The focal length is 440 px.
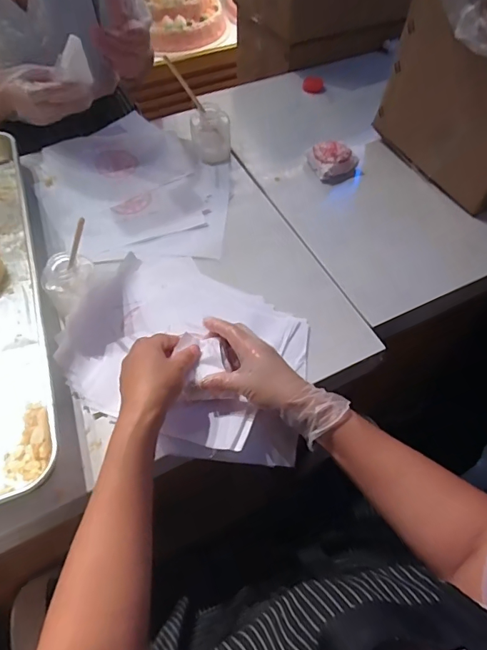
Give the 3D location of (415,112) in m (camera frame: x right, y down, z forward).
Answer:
(0.268, -0.329, 0.688)

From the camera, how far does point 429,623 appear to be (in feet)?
0.819

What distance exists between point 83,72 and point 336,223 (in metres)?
0.432

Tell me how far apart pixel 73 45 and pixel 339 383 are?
1.870ft

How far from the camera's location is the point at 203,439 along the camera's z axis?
0.477m

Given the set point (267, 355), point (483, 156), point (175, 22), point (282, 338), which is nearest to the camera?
point (267, 355)

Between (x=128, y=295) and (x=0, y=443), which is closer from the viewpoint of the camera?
(x=0, y=443)

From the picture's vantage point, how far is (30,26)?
0.707m

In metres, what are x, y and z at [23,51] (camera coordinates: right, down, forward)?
(-0.357, -0.445, 0.722)

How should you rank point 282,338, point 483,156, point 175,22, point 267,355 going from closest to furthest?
point 267,355 < point 282,338 < point 483,156 < point 175,22

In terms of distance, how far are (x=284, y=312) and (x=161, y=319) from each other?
0.528 ft

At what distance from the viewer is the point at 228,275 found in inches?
24.34

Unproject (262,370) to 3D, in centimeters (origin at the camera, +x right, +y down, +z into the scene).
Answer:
(2.0, 4.6, 45.9)

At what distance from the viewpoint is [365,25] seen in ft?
2.962

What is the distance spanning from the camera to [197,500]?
689 mm

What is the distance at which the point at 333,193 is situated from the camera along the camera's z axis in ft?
2.336

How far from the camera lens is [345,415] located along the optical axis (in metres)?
0.438

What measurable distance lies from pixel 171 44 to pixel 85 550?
1674 millimetres

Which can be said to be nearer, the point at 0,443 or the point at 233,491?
the point at 0,443

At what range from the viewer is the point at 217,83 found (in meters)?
1.605

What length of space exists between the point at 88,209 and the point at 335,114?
1.630 feet

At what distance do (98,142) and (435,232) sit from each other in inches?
22.68

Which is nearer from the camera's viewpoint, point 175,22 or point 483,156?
point 483,156
